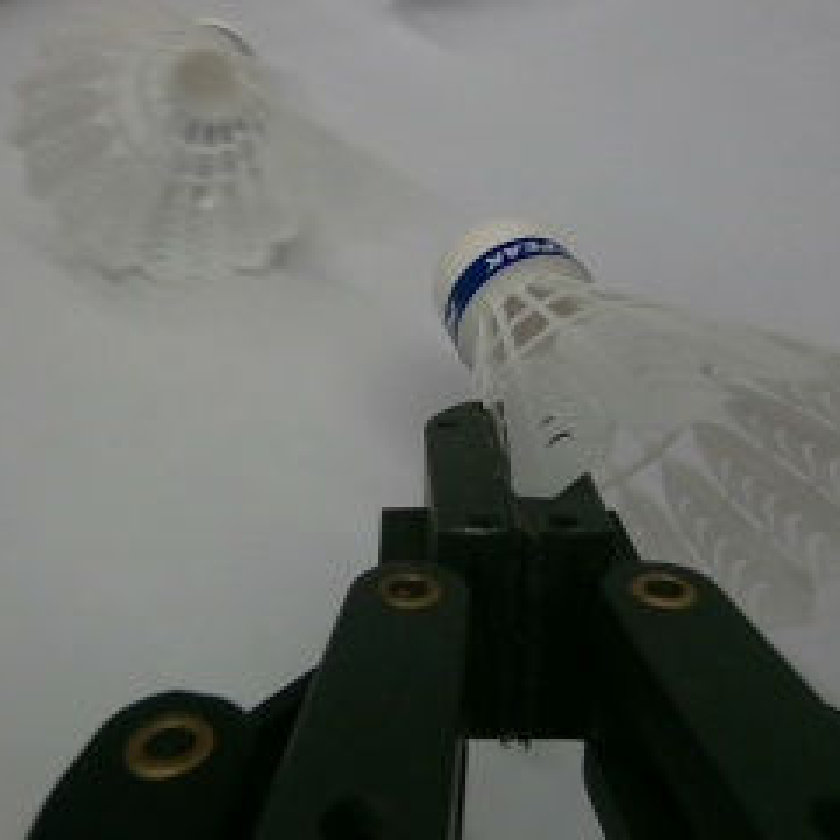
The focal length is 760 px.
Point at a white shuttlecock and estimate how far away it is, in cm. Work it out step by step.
Position in the image: (148, 134)
Endpoints: (30, 181), (274, 119)
Apparent size = sqrt((274 - 30)**2 + (181 - 119)**2) = 252 px
Actual size ~ 7.1 cm
Distance from the camera = focal length * actual size / apparent size = 760 * 7.1 / 252 = 21.4 cm
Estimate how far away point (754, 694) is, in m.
0.06
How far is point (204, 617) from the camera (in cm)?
14.3
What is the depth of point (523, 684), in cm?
7.8
